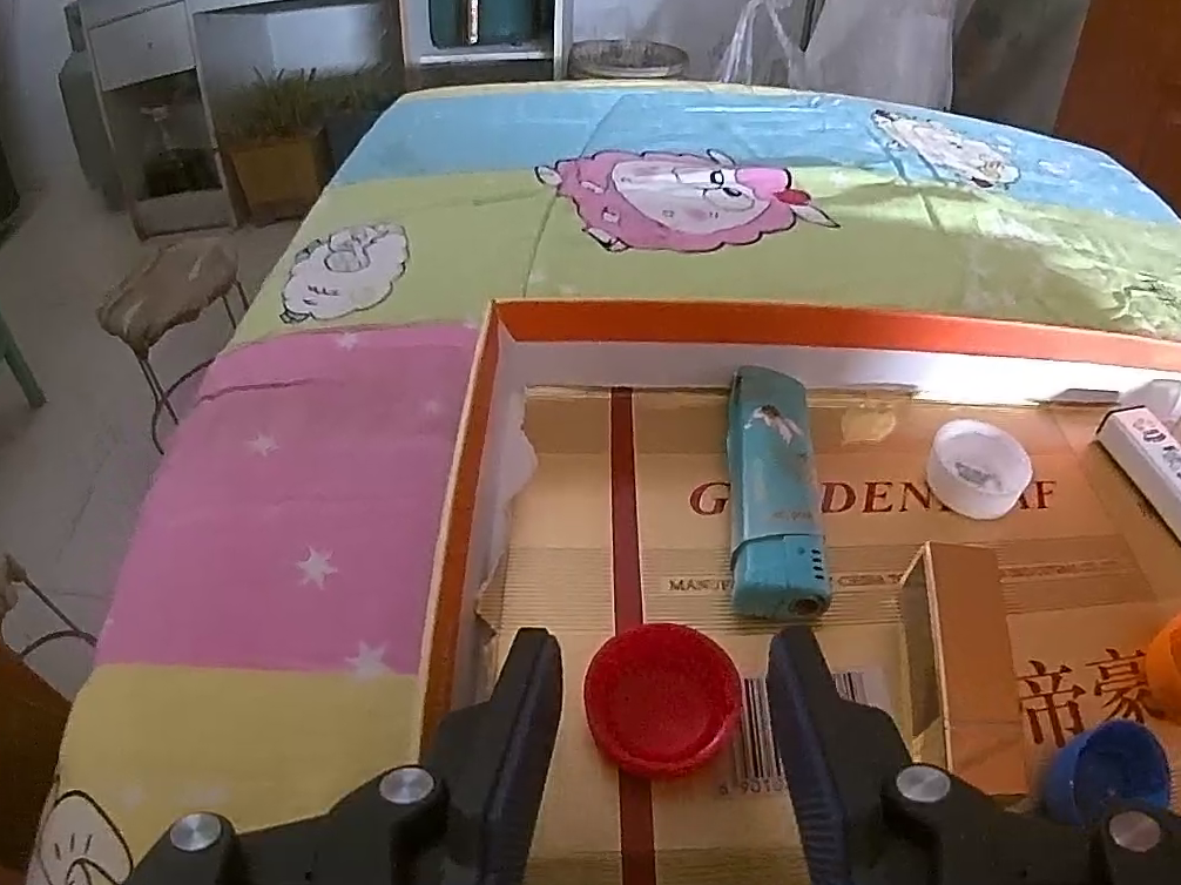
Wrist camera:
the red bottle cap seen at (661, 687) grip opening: 30 mm
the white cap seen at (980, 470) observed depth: 189 mm
